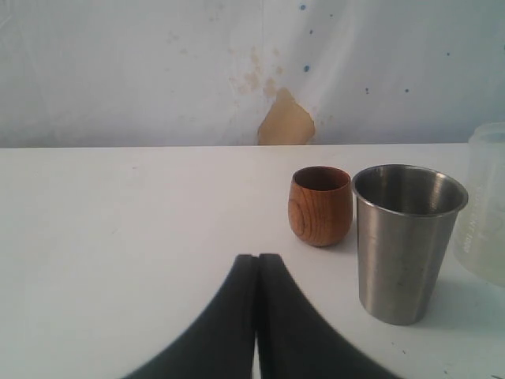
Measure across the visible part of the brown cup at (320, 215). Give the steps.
Real span ≈ 9.0 cm
Edge pixels: (320, 166), (320, 245)
Span in pixels = 245 − 166 = 79 px
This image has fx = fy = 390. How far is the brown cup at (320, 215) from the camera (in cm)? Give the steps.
Distance = focal length × real span ÷ span in pixels = 390 × 9.0 ÷ 79 = 44.4 cm
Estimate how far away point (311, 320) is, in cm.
7.9
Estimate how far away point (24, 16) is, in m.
0.668
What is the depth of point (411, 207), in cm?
35.5
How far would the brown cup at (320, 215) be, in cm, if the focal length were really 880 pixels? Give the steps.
Distance = focal length × real span ÷ span in pixels = 880 × 9.0 ÷ 79 = 100.3 cm
